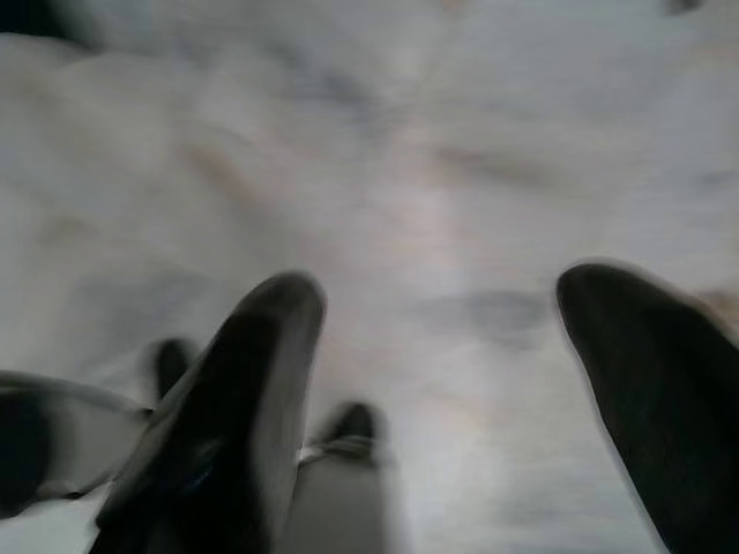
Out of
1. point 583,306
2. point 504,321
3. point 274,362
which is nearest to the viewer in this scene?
point 274,362

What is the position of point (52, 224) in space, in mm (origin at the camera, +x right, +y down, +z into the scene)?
(-483, -69, 702)

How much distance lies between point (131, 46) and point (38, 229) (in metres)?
0.31

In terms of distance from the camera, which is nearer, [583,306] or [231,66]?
[583,306]

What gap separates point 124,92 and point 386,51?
397 mm

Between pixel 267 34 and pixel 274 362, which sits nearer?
pixel 274 362

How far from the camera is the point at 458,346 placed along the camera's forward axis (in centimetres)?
63.6

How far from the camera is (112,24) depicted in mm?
702

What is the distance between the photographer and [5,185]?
2.316ft

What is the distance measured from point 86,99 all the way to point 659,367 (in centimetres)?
83.6

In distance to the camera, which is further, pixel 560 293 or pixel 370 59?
pixel 370 59

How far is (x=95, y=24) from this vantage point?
0.70 m

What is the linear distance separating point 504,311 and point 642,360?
0.58m

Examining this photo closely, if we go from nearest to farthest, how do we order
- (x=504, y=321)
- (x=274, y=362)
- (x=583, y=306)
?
(x=274, y=362) → (x=583, y=306) → (x=504, y=321)

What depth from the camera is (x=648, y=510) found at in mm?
74

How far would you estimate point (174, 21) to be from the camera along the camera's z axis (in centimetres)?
69.6

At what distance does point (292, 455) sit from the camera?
3.27 inches

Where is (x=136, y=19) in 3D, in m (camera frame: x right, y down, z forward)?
(-0.354, -0.379, 0.700)

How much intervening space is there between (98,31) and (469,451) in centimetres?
81.4

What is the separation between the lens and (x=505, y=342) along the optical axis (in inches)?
25.02

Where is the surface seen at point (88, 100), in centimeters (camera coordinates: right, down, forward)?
(-42.8, -25.6, 70.1)

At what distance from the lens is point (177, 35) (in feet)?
2.28

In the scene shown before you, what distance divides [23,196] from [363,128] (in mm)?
527
